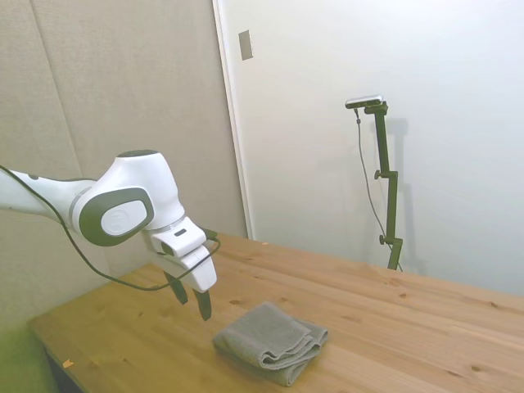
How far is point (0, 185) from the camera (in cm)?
46.9
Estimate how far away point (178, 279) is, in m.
0.693
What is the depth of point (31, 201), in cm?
50.8
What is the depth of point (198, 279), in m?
0.559
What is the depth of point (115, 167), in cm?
52.4
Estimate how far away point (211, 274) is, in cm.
57.7
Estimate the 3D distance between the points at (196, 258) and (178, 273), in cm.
8.4
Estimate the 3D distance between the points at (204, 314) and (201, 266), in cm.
14.0
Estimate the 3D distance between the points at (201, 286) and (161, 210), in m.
0.150
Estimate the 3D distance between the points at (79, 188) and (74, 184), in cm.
2.9
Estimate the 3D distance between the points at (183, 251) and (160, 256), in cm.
12.6
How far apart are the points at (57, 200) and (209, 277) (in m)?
0.285
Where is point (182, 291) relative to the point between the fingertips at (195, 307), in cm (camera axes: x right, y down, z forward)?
-3.1, -2.7, 2.1
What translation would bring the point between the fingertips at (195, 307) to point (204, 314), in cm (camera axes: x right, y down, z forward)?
2.7, 0.0, -4.2
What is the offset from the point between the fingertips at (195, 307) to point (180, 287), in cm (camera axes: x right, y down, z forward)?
-3.5, -3.7, 1.6
